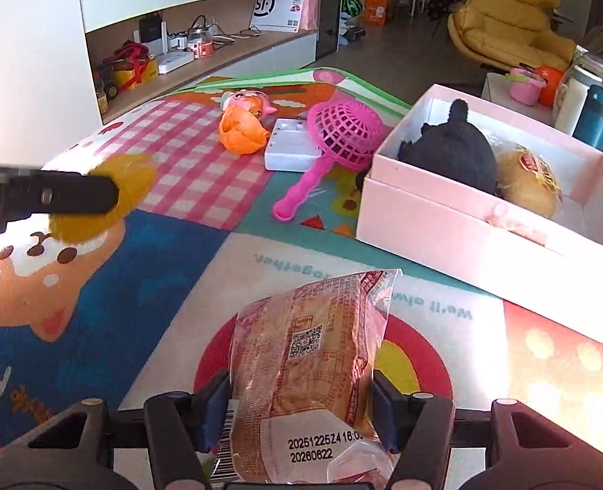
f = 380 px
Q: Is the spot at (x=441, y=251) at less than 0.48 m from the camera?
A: yes
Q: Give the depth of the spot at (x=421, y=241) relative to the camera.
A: approximately 24.1 cm
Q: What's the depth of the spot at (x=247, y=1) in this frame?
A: approximately 193.6 cm
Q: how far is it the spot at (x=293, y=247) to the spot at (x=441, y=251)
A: approximately 9.8 cm
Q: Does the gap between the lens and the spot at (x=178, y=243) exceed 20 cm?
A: yes
